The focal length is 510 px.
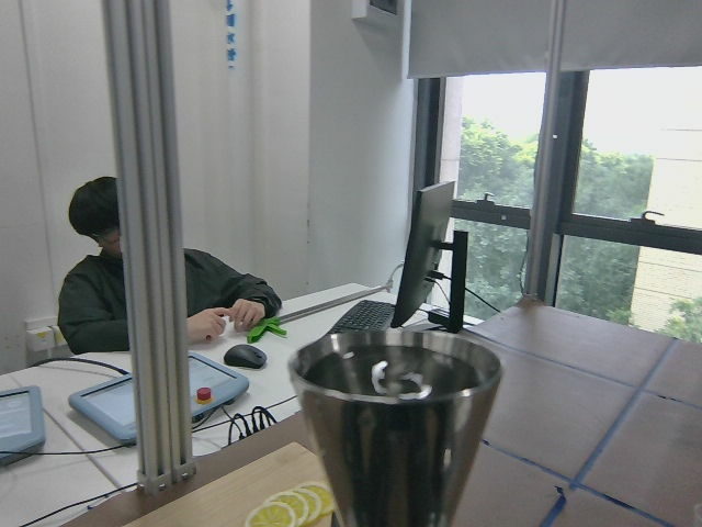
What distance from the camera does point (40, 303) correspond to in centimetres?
229.6

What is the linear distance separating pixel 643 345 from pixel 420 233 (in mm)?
660

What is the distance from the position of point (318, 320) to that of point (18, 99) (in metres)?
1.600

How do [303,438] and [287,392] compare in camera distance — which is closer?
[303,438]

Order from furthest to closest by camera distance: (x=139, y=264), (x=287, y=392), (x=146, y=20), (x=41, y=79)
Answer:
1. (x=41, y=79)
2. (x=287, y=392)
3. (x=139, y=264)
4. (x=146, y=20)

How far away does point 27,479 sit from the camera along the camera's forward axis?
2.632ft

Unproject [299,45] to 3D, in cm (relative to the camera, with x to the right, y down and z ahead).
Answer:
(-24.6, -105.0, 242.6)

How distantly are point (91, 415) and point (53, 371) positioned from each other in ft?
0.894

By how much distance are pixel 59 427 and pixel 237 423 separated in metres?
0.327

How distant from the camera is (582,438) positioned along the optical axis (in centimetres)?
84.2

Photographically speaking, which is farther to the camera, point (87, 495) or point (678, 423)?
point (678, 423)

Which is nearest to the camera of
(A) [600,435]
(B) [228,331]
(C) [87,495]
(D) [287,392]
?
(C) [87,495]

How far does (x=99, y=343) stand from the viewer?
1281 millimetres

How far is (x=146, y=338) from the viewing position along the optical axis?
22.80 inches

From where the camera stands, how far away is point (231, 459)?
71.7 cm

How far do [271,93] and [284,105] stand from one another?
0.109 m

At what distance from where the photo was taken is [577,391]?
39.92 inches

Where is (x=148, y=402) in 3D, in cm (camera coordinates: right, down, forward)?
(-23.8, 15.9, 59.7)

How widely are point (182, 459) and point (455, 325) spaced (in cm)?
92.8

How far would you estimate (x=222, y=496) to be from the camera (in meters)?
0.623

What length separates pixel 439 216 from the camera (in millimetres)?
1267

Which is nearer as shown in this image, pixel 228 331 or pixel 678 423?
pixel 678 423

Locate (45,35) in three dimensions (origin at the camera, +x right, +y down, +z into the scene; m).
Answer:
(-1.277, -0.962, 2.115)
